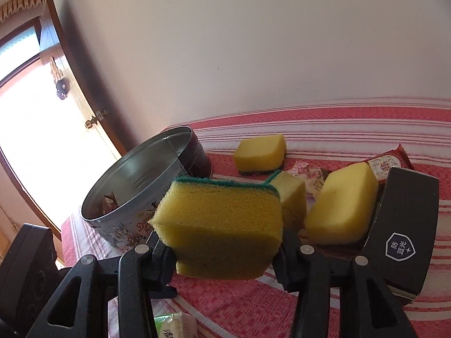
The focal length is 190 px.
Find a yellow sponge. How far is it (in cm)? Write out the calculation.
Position in the image: (263, 153)
Opposite edges: (233, 157), (285, 151)
Span in pixels = √((285 − 233)² + (157 − 151)²) = 52 px
True span ≈ 7.3 cm
Distance = focal length × true span ÷ span in pixels = 190 × 7.3 ÷ 52 = 26.7 cm
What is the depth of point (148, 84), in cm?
68.9
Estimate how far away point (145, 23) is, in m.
0.490
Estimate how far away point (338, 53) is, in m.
0.299
